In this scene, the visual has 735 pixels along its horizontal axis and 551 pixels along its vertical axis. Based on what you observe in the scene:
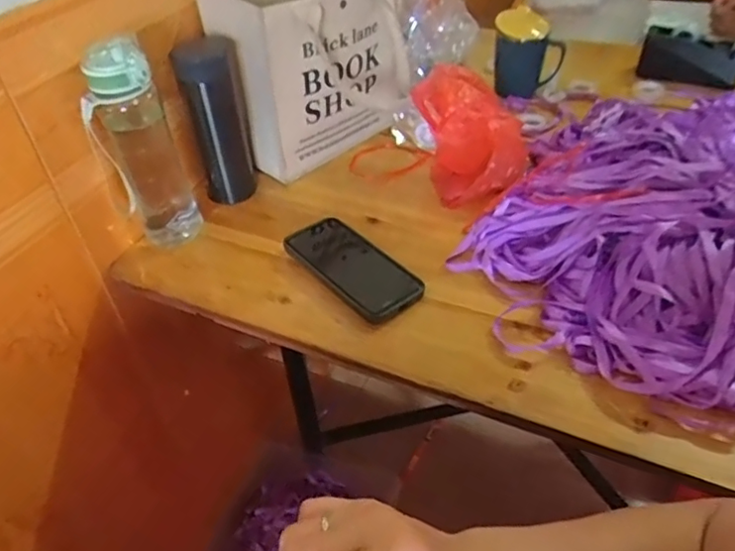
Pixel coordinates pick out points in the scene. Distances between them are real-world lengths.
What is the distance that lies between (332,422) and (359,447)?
0.612ft

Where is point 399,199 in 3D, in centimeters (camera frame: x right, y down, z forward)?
(4.1, -9.6, 73.8)

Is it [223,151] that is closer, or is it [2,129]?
[2,129]

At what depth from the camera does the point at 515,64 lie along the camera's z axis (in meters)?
0.903

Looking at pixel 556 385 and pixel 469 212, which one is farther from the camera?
pixel 469 212

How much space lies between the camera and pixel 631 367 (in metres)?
0.513

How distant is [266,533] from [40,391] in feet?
1.892

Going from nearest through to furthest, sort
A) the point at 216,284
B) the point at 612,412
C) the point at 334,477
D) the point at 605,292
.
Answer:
the point at 612,412, the point at 605,292, the point at 216,284, the point at 334,477

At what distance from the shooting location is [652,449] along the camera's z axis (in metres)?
0.472

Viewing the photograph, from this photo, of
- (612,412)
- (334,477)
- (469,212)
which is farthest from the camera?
(334,477)

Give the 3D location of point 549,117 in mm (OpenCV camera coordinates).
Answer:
(271, -235, 863)

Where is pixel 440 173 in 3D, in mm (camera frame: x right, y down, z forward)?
(95, -133, 760)

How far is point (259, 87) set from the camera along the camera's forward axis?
71.5cm

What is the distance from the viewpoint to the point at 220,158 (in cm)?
72.0

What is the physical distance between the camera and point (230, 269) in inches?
26.06

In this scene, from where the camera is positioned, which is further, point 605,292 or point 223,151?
point 223,151

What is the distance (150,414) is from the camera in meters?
0.834

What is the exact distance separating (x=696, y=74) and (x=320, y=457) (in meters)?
0.974

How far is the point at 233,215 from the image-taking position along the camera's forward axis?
2.442ft

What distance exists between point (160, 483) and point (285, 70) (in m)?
0.629

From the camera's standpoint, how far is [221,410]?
0.968 meters

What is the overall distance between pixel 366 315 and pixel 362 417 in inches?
32.83

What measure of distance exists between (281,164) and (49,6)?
311 millimetres
